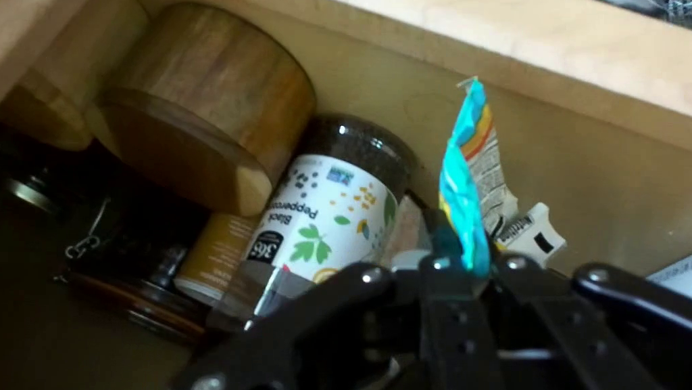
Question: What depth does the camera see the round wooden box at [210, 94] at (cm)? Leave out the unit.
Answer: 22

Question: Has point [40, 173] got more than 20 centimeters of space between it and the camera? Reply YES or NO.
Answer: YES.

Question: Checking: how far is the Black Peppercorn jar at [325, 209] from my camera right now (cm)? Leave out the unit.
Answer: 24

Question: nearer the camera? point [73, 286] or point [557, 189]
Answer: point [557, 189]

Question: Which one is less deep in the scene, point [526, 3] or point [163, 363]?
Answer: point [526, 3]

